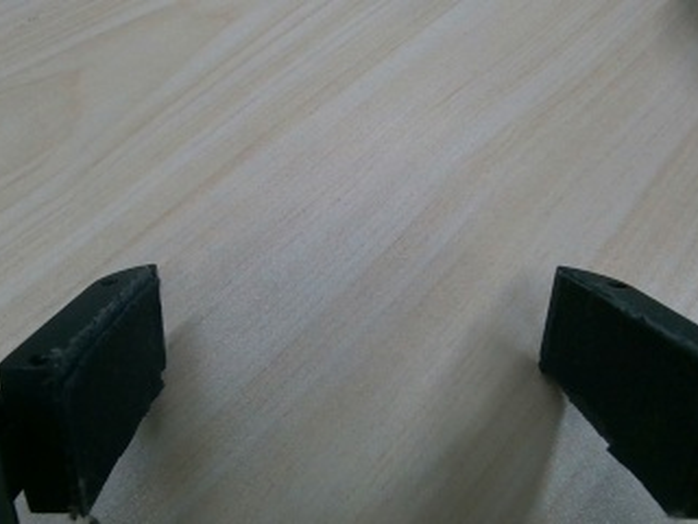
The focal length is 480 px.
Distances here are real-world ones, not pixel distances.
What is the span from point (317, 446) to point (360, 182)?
0.223ft

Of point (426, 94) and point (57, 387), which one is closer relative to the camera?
point (57, 387)

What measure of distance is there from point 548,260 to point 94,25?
0.160m

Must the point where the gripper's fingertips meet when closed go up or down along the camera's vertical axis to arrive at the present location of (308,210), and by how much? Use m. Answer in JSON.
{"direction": "up", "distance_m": 0.021}

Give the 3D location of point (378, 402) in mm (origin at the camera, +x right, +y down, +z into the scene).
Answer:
(6, 30, 102)

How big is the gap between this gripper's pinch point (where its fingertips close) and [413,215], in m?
0.028

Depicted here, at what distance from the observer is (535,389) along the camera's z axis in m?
0.106

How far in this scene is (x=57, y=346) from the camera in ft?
0.199

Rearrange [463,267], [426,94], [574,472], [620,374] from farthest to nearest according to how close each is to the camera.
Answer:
[426,94], [463,267], [574,472], [620,374]

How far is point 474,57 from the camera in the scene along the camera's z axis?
0.506ft

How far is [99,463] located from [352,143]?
101 millimetres

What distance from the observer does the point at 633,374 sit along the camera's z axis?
0.075 meters

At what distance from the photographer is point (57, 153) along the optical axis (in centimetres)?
12.7

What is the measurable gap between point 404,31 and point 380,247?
8.3 cm

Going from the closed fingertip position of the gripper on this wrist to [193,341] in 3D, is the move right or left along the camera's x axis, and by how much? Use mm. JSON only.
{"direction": "left", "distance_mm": 36}

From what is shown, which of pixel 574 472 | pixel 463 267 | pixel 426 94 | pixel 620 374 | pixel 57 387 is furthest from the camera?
pixel 426 94

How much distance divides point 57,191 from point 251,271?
5.9cm

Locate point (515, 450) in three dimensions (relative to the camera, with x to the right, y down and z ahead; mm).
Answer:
(34, 39, 100)

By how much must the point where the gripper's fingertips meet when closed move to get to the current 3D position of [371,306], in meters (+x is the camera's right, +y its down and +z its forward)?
(0.005, 0.003, -0.002)

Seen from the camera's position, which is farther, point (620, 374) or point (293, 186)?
point (293, 186)

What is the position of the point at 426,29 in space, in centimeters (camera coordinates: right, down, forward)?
(2.6, -7.8, 16.0)

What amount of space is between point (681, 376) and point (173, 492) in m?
0.089

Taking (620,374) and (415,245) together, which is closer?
(620,374)

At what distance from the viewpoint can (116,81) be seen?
0.141 m

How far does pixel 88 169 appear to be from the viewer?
0.125m

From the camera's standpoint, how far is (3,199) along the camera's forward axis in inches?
4.69

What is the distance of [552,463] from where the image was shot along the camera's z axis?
0.325 feet
